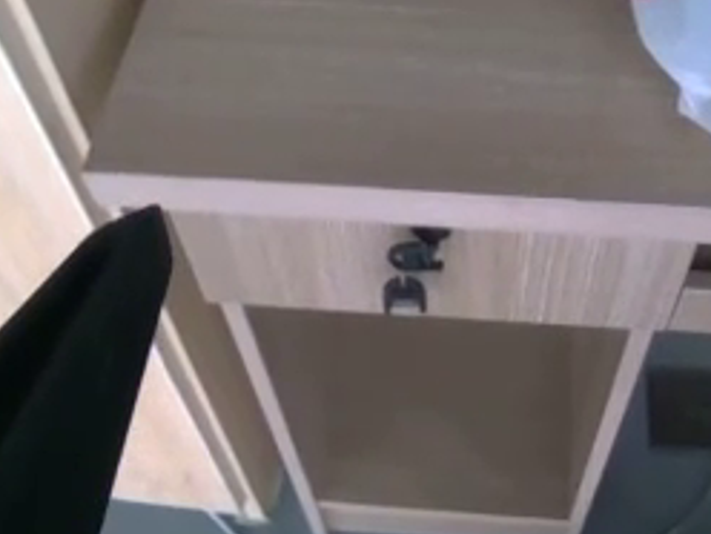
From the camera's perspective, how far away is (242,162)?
19.06 inches

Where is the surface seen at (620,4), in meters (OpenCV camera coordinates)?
(0.152, -0.150, 0.536)

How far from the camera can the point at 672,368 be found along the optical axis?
46.51 inches

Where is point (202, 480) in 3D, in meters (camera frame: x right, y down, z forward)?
(-0.151, 0.213, 0.959)

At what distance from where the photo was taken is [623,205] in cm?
45.7

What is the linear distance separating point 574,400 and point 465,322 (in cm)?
17.2

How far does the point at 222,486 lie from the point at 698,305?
566 mm

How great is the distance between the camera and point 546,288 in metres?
0.55

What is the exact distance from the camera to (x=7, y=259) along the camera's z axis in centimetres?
65.6

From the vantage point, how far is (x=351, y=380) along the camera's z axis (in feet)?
3.48

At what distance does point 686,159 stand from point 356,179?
0.17 metres

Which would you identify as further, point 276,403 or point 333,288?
point 276,403

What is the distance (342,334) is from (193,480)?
0.778ft

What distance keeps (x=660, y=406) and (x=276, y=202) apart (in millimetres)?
813

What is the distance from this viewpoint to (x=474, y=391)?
41.26 inches

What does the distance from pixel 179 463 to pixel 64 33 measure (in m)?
0.52

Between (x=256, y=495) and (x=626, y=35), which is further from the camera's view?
(x=256, y=495)

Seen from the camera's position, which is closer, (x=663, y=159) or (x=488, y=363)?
(x=663, y=159)

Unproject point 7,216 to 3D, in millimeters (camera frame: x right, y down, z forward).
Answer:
(-215, -30, 610)

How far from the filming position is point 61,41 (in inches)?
20.43

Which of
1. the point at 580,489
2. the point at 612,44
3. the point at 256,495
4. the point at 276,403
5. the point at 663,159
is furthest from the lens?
the point at 256,495

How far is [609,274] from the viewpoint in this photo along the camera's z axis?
0.53m

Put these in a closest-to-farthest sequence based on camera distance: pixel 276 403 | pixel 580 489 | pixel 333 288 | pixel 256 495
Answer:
pixel 333 288 < pixel 276 403 < pixel 580 489 < pixel 256 495
